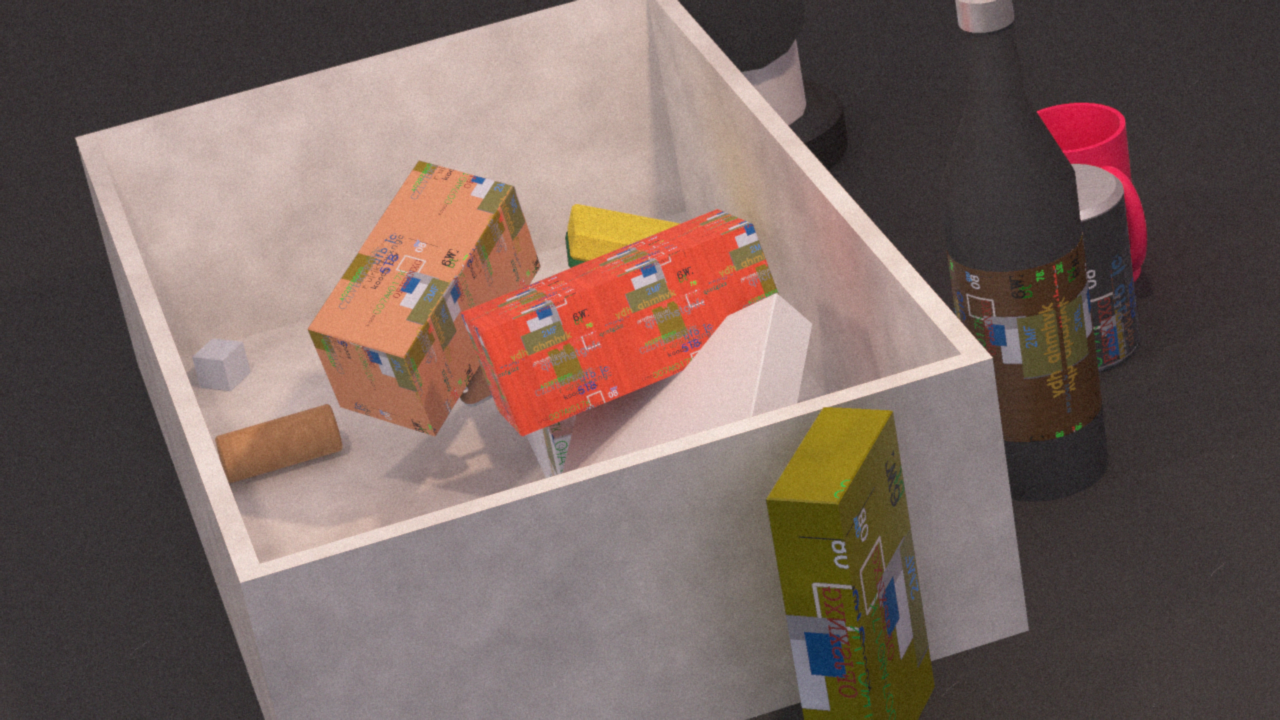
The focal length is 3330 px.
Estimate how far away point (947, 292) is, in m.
2.136
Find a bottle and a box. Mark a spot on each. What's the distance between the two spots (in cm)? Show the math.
Bottle: at (1022, 267), depth ≈ 182.8 cm
Box: at (616, 319), depth ≈ 182.8 cm
Offset across the image ≈ 22.5 cm
Depth offset = 182.8 - 182.8 = 0.0 cm
Total distance = sqrt(offset across the image^2 + depth offset^2) = sqrt(22.5^2 + 0.0^2) = 22.5 cm
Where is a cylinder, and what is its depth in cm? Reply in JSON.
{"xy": [279, 443], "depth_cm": 205.7}
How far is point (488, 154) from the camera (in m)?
2.233
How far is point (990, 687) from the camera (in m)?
1.752
